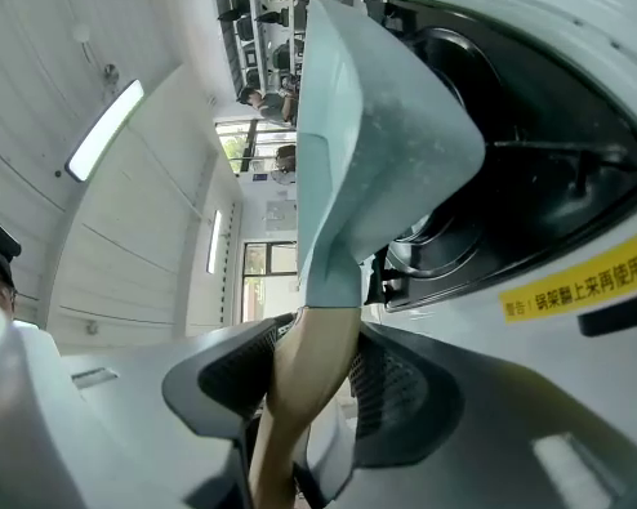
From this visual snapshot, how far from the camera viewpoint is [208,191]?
10.578 ft

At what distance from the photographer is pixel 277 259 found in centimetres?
500.0

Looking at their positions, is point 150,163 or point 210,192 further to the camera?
point 210,192

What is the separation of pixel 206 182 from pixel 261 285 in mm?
2807

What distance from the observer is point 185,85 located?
6.742 ft

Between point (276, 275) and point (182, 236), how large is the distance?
8.586ft

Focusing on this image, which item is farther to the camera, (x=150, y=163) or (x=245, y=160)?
(x=245, y=160)

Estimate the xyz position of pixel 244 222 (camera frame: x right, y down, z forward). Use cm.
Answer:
(-188.4, -79.4, 472.7)

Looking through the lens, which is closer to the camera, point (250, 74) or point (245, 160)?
point (250, 74)

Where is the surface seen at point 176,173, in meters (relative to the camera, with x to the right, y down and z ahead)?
(-2.202, -1.195, 2.441)

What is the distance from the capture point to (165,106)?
1849mm

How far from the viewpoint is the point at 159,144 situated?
1.938m

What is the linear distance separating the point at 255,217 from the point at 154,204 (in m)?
2.810

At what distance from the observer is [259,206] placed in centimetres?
482.2

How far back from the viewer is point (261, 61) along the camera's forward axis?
1708 mm

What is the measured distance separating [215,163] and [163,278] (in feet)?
8.095

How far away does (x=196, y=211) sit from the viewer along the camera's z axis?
2.852 metres

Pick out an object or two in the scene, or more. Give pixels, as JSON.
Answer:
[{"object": "pan", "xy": [373, 121]}, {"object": "burner", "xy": [515, 161]}, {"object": "handle", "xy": [308, 353]}]
